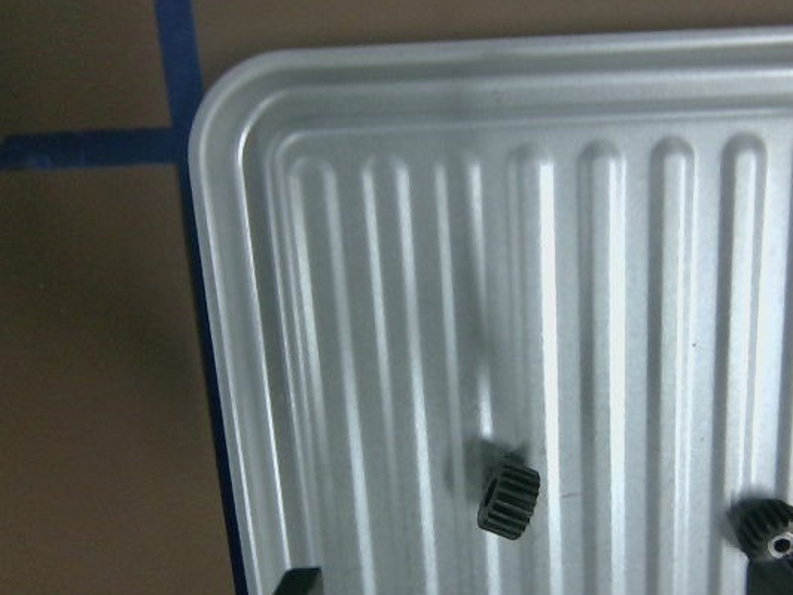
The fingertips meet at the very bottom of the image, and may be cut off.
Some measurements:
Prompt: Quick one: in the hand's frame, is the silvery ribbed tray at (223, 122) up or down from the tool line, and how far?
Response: up: 11.1 cm

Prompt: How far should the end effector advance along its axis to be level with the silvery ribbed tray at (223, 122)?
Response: 3.1 cm

